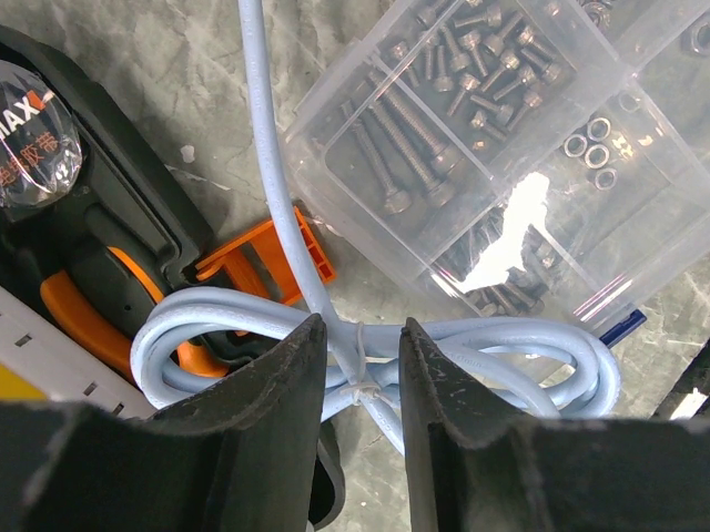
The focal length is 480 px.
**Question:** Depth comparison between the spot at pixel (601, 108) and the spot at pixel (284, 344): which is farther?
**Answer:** The spot at pixel (601, 108) is more distant.

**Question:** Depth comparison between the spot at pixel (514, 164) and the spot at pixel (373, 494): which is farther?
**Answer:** The more distant is the spot at pixel (373, 494).

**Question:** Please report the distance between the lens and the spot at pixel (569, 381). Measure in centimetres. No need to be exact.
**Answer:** About 17cm.

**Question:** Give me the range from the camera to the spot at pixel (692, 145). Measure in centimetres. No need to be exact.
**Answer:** Approximately 19cm.

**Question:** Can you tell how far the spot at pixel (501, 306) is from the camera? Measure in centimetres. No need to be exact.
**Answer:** About 22cm.

